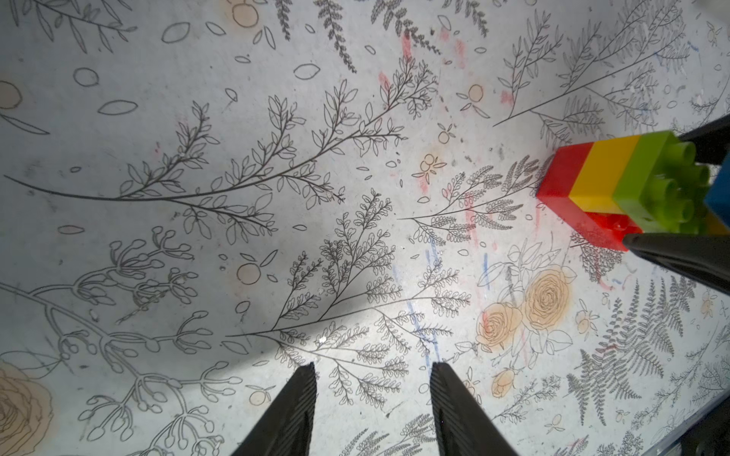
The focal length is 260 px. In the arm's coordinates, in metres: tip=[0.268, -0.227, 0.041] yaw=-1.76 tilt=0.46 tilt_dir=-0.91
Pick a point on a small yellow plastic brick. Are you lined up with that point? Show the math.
Small yellow plastic brick: at (591, 192)
Going straight down, the gripper lands at: (349, 331)
Error right in the image ~ 0.113 m
Error up in the image ~ 0.062 m
Image right, in the arm's axes = (cos(yaw), sin(yaw)) = (cos(-1.76), sin(-1.76)) = (-0.188, -0.982)
Image up, in the arm's axes = (-sin(yaw), cos(yaw)) = (0.982, -0.188)
Move = error right * image right + error up * image up = 0.113 * (-0.188, -0.982) + 0.062 * (0.982, -0.188) = (0.040, -0.123) m
Goal = tip + move = (0.268, -0.227) + (0.040, -0.123) = (0.308, -0.350) m
Distance to move = sqrt(0.040**2 + (-0.123)**2) = 0.129 m
Lined up (within 0.02 m)? 0.129 >= 0.02, so no
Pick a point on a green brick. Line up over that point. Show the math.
Green brick: at (662, 187)
Going straight down, the gripper lands at: (349, 331)
Error right in the image ~ 0.122 m
Error up in the image ~ 0.064 m
Image right, in the arm's axes = (cos(yaw), sin(yaw)) = (cos(-1.76), sin(-1.76)) = (-0.188, -0.982)
Image up, in the arm's axes = (-sin(yaw), cos(yaw)) = (0.982, -0.188)
Move = error right * image right + error up * image up = 0.122 * (-0.188, -0.982) + 0.064 * (0.982, -0.188) = (0.040, -0.132) m
Goal = tip + move = (0.268, -0.227) + (0.040, -0.132) = (0.308, -0.359) m
Distance to move = sqrt(0.040**2 + (-0.132)**2) = 0.138 m
Already lined up (within 0.02 m)? 0.138 >= 0.02, so no
